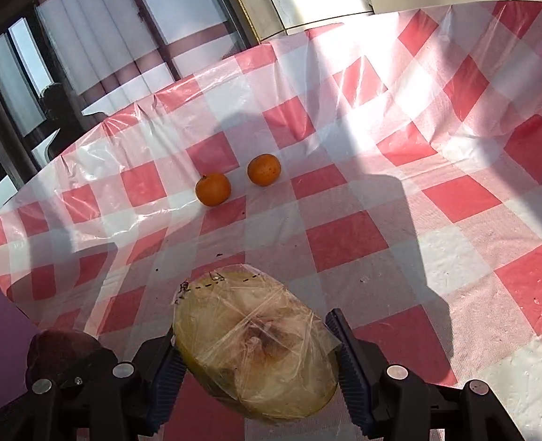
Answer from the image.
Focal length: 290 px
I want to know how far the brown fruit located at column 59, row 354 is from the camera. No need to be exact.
133mm

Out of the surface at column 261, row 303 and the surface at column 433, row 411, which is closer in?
The surface at column 433, row 411

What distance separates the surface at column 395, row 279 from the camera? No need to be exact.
174mm

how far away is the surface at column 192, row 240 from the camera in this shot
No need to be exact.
313mm

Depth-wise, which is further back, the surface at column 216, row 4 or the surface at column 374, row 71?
The surface at column 216, row 4

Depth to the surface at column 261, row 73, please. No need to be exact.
337mm

